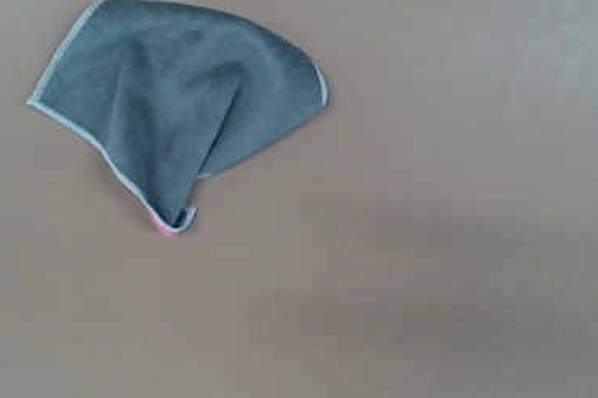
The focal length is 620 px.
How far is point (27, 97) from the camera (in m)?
0.545
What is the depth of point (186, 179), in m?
0.557
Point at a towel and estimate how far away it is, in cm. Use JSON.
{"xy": [180, 89], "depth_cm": 53.6}
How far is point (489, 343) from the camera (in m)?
0.625
